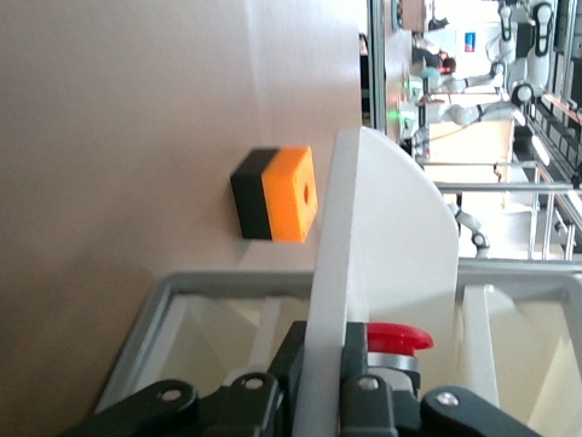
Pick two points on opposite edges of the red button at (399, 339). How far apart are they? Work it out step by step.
Real size: about 1.2 cm
Opposite edges: (398, 353), (401, 324)
Size in the image = sqrt((401 - 398)^2 + (353 - 324)^2) = 29 px
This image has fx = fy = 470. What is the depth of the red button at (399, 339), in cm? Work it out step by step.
Depth = focal length * real size / size in the image = 470 * 1.2 / 29 = 19.4 cm
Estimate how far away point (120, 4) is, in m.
0.290
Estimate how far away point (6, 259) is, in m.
0.213
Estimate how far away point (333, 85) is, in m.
0.928
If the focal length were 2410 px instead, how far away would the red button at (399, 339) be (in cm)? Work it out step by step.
Depth = focal length * real size / size in the image = 2410 * 1.2 / 29 = 99.7 cm
